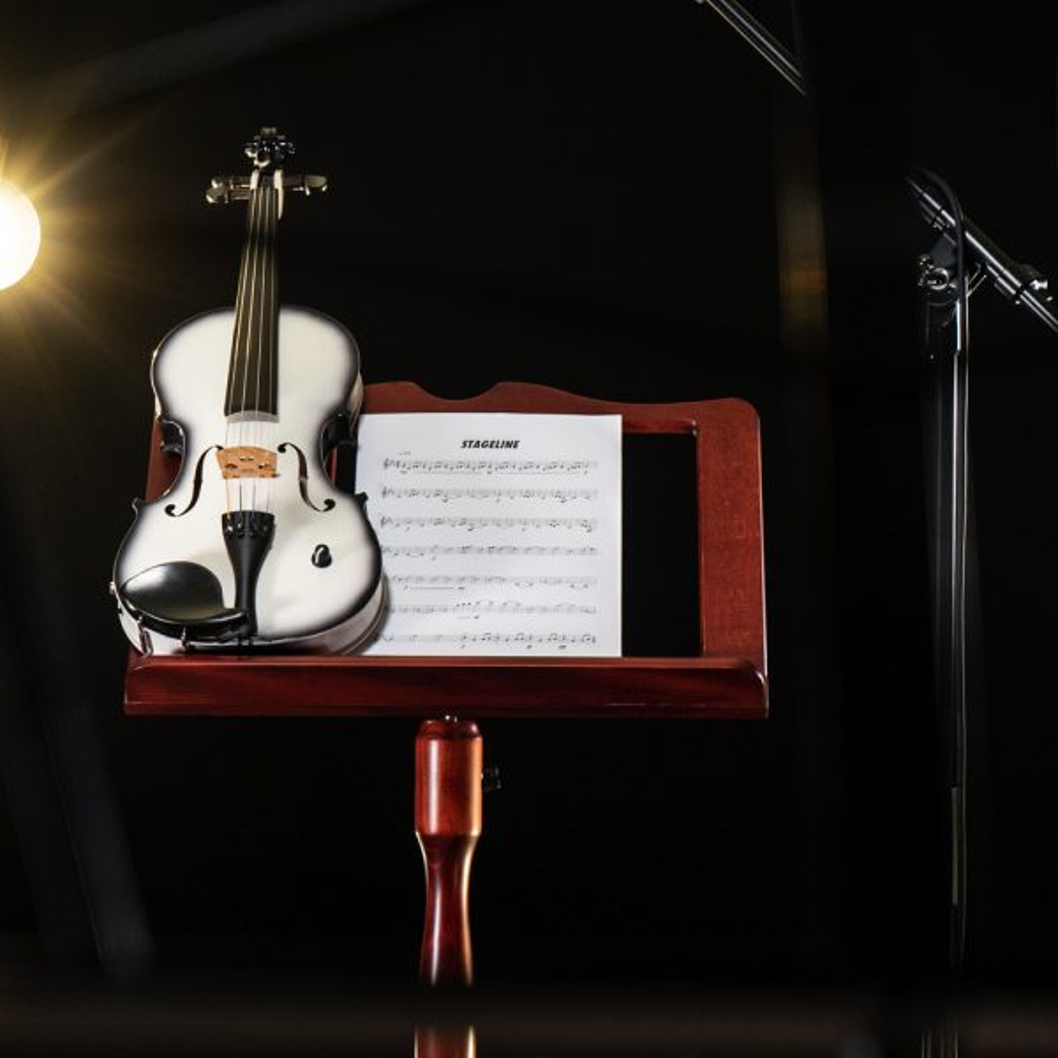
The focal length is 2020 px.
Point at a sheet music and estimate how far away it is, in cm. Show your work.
Pixel: (494, 533)
Endpoints: (360, 441), (618, 614)
Size in the image = √((618 − 360)² + (614 − 441)²) = 311 px
Physical size ≈ 36.2 cm
Depth = focal length × physical size / size in the image = 2020 × 36.2 / 311 = 235.1 cm
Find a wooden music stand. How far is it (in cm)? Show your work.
Pixel: (512, 679)
Endpoints: (131, 711), (760, 531)
Size in the image = √((760 − 131)² + (711 − 531)²) = 654 px
Physical size ≈ 68.3 cm
Depth = focal length × physical size / size in the image = 2020 × 68.3 / 654 = 211.0 cm
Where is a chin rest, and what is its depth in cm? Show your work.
Pixel: (182, 602)
Endpoints: (122, 584), (245, 623)
Size in the image = √((245 − 122)² + (623 − 584)²) = 129 px
Physical size ≈ 13.6 cm
Depth = focal length × physical size / size in the image = 2020 × 13.6 / 129 = 213.0 cm
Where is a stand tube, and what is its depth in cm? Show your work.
Pixel: (447, 841)
Endpoints: (447, 718), (447, 983)
Size in the image = 983 − 718 = 265 px
Physical size ≈ 30.1 cm
Depth = focal length × physical size / size in the image = 2020 × 30.1 / 265 = 229.4 cm
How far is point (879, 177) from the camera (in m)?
1.602
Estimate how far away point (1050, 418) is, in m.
3.028
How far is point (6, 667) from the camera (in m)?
2.964
